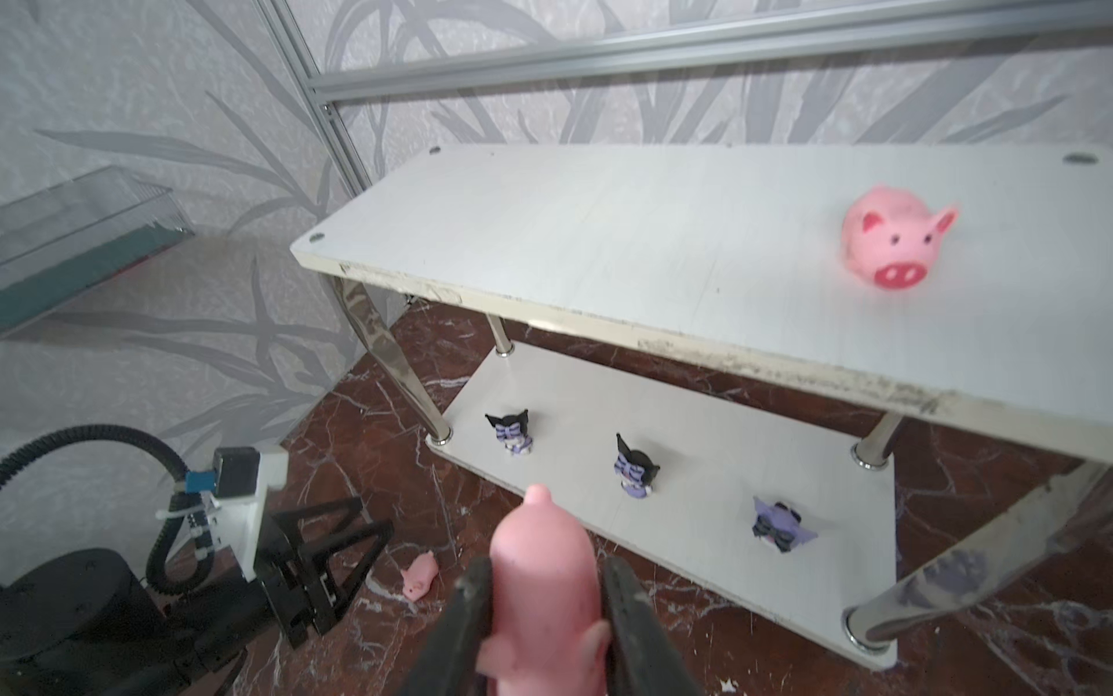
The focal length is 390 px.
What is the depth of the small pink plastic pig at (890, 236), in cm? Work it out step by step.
Real size ≈ 4.2 cm
Edges: (869, 281), (912, 193)
Apparent size = √((912 − 869)² + (281 − 193)²) = 98 px
Depth = focal length × real size / apparent size = 390 × 4.2 / 98 = 16.7 cm
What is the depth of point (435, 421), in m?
0.499
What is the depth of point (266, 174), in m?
0.648
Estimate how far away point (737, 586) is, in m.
0.351
